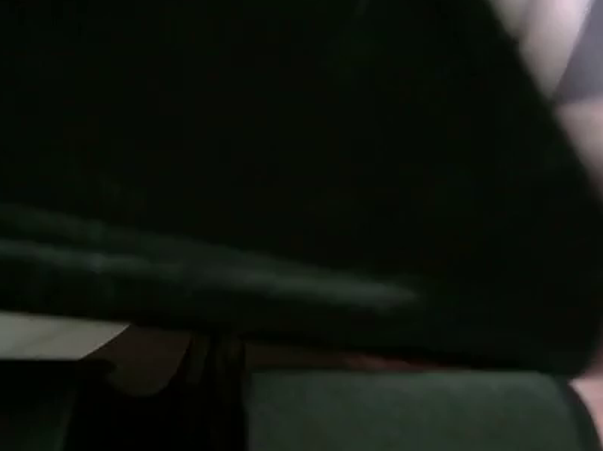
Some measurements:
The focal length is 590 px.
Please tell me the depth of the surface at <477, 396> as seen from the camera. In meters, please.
0.03 meters
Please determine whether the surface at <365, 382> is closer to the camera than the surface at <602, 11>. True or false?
true
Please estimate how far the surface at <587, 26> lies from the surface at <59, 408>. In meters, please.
0.54 meters
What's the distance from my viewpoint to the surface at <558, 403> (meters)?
0.04 meters
